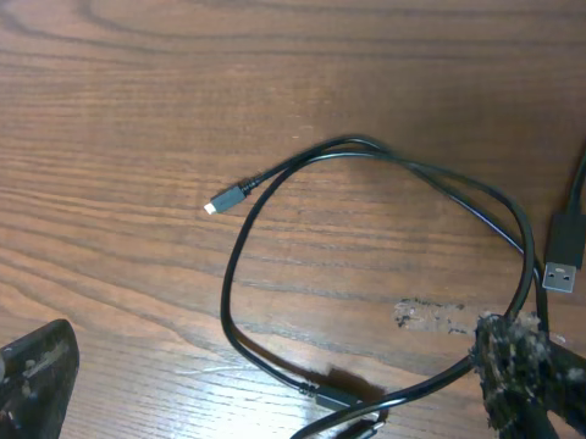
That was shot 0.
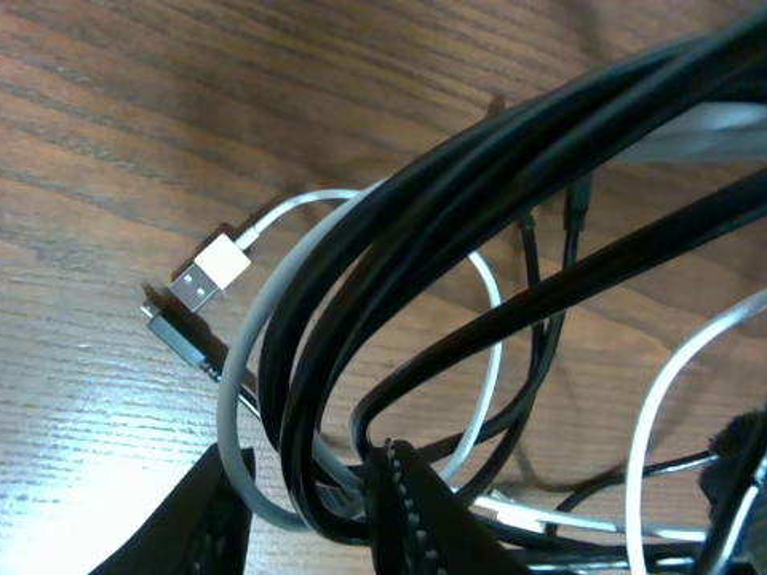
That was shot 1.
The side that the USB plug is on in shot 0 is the right.
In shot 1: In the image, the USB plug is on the left.
